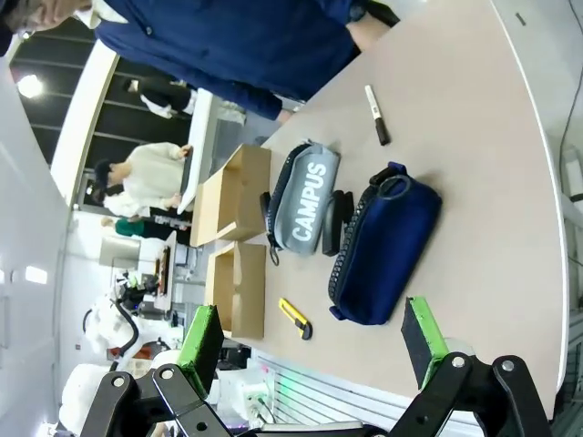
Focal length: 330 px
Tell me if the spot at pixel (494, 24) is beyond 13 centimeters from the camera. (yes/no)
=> yes
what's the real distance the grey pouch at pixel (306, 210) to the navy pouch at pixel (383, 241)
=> They're about 25.2 centimeters apart.
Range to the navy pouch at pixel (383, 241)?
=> The depth is 39.7 centimeters.
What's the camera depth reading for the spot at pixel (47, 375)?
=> About 388.2 centimeters from the camera.
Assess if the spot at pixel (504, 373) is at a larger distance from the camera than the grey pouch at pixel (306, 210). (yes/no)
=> no
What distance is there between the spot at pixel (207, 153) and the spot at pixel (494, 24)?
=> My estimate is 195.4 centimeters.
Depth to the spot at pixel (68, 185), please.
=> 475.7 centimeters, roughly.
